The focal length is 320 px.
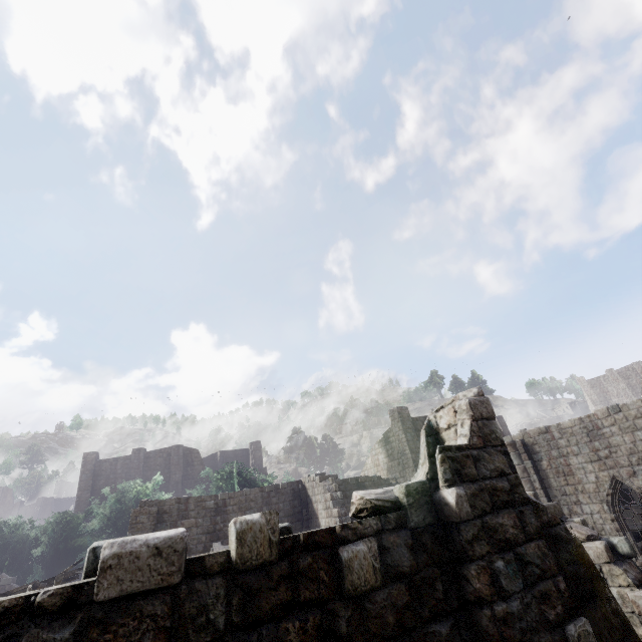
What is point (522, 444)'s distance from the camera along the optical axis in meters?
18.0

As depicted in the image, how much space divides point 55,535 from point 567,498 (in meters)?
36.4

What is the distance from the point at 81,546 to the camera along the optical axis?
26125mm

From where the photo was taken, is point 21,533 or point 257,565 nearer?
point 257,565

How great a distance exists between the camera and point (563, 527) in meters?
4.50

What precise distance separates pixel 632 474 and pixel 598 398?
210 ft

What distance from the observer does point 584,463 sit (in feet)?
51.1

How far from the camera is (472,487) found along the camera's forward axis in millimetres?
3885

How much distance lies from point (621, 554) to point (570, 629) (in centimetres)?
581

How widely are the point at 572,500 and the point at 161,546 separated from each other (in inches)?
801

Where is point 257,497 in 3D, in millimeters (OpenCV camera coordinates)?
(-4124, 11397, 20781)

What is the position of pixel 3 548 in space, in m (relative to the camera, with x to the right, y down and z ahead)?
(-25.36, 18.15, 25.64)

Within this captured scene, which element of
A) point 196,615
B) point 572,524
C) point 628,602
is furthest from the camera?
point 572,524

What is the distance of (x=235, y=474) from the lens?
31188mm

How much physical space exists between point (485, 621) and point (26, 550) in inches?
1411

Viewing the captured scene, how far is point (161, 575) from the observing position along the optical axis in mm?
2510

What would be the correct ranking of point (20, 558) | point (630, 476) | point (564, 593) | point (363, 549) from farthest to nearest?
point (20, 558) > point (630, 476) > point (564, 593) > point (363, 549)

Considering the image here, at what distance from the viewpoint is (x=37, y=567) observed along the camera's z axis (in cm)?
2289

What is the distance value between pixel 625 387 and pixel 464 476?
264 feet

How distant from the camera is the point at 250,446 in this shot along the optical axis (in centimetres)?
4631

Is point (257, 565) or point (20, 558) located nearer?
point (257, 565)

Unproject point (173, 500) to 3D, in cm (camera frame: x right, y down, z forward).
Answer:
(-869, 1052, 1886)
